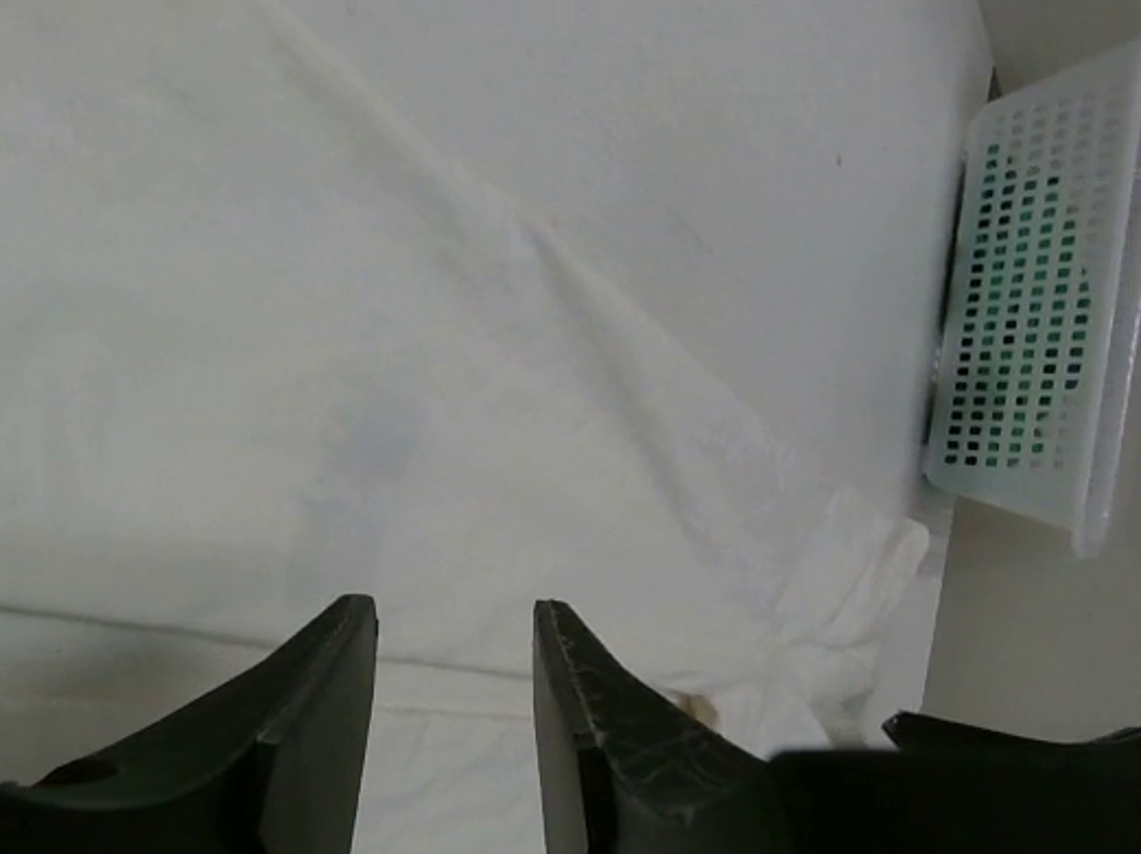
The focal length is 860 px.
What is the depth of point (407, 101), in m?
0.21
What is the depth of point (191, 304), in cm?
17.4
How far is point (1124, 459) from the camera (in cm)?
72.1
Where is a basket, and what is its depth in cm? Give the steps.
Position in the image: (1063, 158)
Edges: (1019, 512), (1077, 68)
Size in the image = √((1077 - 1019)² + (512 - 68)²) = 448 px
Physical size ≈ 28.9 cm
Distance = focal length · physical size / size in the image = 860 · 28.9 / 448 = 55.5 cm
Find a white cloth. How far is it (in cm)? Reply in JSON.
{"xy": [175, 348], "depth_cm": 17.3}
